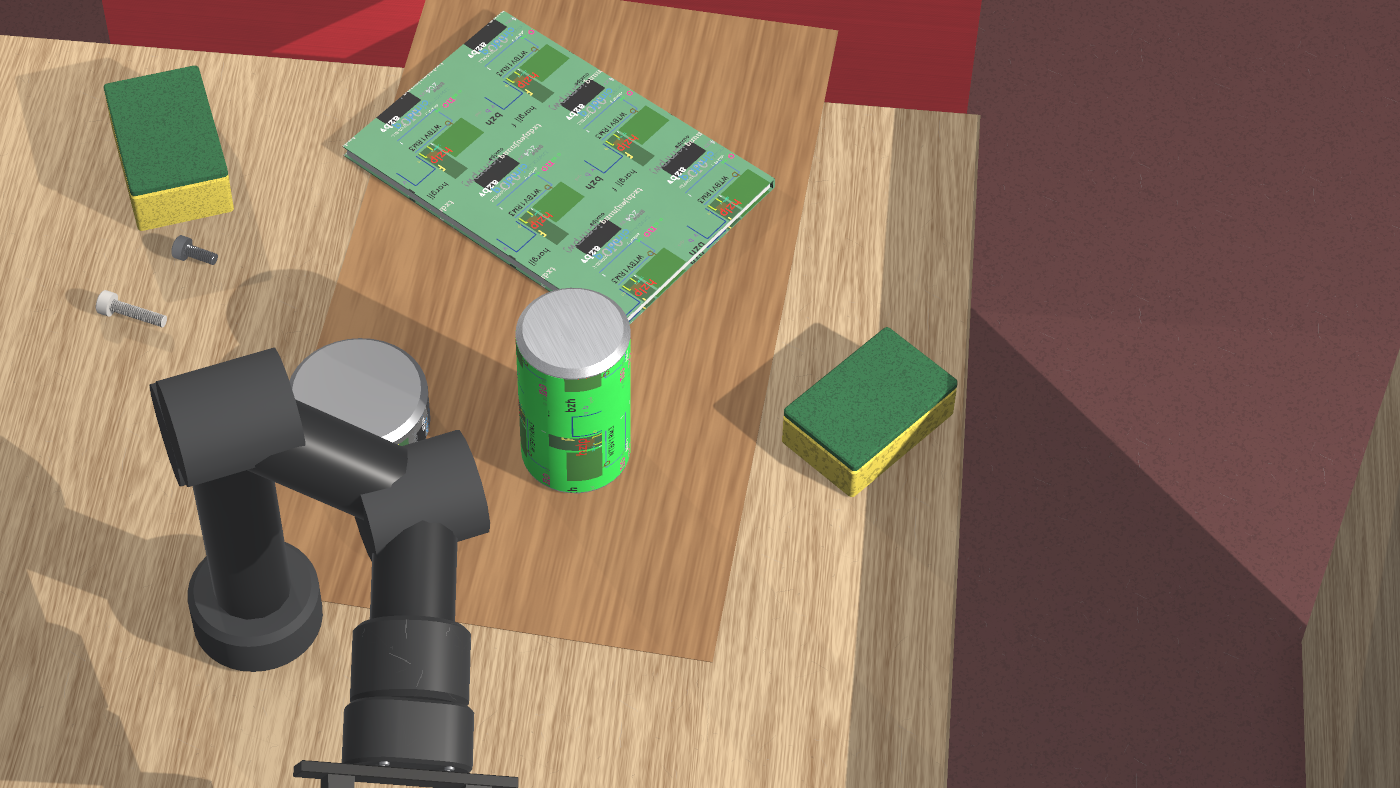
I want to know how far the book seen at (559, 167) is from the camera.
=> 195 cm
The bolt seen at (112, 305) and the surface at (971, 422): how much farther off is the second one?
=> 74 cm
Work out whether the surface at (1267, 637) or the can seen at (574, 389) is the more distant one.
=> the surface at (1267, 637)
depth of the surface at (893, 73)
=> 246 cm
Tell me how far into the scene the sponge seen at (869, 411) sits, measured from the camera.
=> 181 cm
